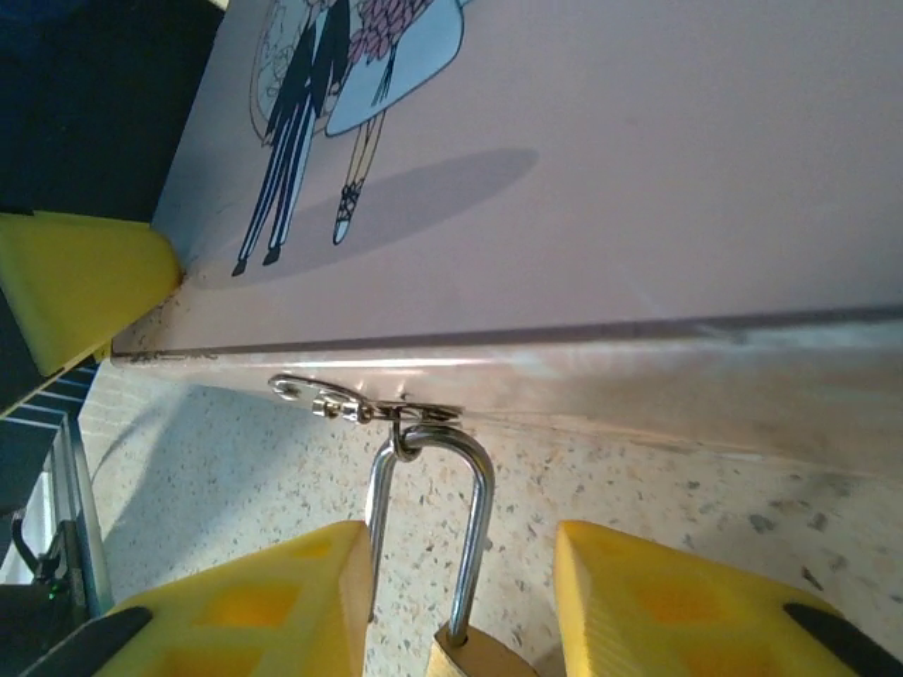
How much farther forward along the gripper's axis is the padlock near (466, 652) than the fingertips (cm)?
around 0.8 centimetres
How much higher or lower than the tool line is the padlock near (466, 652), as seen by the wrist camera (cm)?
down 3.9 centimetres
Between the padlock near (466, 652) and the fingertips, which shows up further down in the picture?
the padlock near (466, 652)
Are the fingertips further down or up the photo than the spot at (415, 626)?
up
